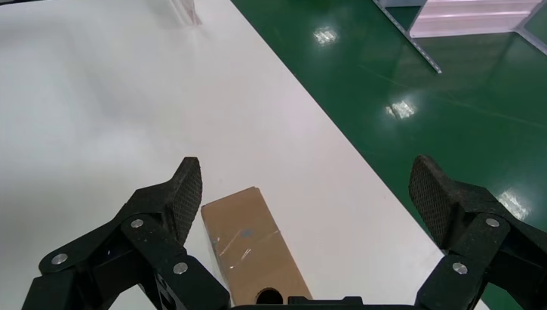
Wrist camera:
The spot at pixel (367, 288) is at a depth of 45.7 cm.
Of the box at (247, 249) and the spot at pixel (4, 275), the camera is farther from the spot at pixel (4, 275).
The spot at pixel (53, 55) is at a depth of 72.0 cm.
Seen from the camera, the spot at pixel (123, 137) lies further off than the spot at pixel (542, 268) by about 51.3 cm.
distance from the box at (247, 249) to the spot at pixel (123, 137) is roughly 45.2 cm
The photo places the spot at pixel (10, 222) at a depth of 50.4 cm.
Taking depth into account, the spot at pixel (10, 222) and the spot at pixel (4, 275) are 8.1 cm apart.
The camera sees the spot at pixel (404, 102) at a depth of 164.8 cm.
